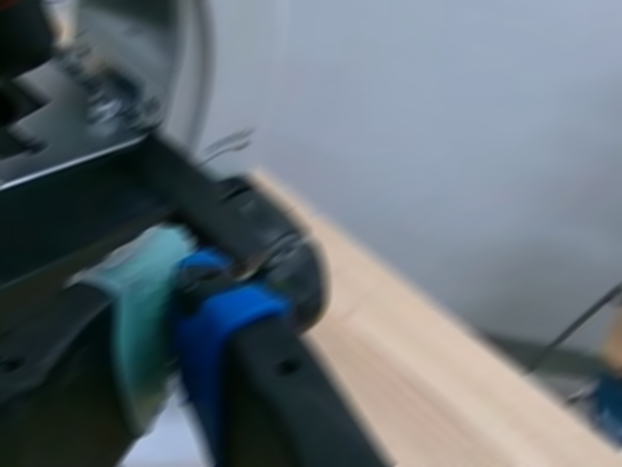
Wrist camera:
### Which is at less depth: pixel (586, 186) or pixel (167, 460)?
Out of pixel (586, 186) and pixel (167, 460), closest to the camera is pixel (167, 460).

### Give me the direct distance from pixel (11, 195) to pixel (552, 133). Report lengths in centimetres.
Straight-line distance, pixel (11, 195) to pixel (552, 133): 116.7 cm.

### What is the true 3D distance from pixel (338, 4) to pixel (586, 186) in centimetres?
From pixel (338, 4) to pixel (586, 186) it is 55.5 cm.

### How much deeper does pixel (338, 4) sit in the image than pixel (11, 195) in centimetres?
Measured from the camera, pixel (338, 4) sits behind pixel (11, 195) by 88.6 cm.

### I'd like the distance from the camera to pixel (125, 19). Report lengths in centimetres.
In camera coordinates, pixel (125, 19) has a depth of 25.6 cm.

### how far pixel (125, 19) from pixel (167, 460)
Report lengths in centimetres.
The segment joining pixel (125, 19) and pixel (167, 460) has a length of 18.0 cm.

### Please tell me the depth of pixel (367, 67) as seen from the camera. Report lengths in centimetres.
Pixel (367, 67) sits 114.7 cm from the camera.

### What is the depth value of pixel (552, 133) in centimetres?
From the lens, pixel (552, 133) is about 124.2 cm away.

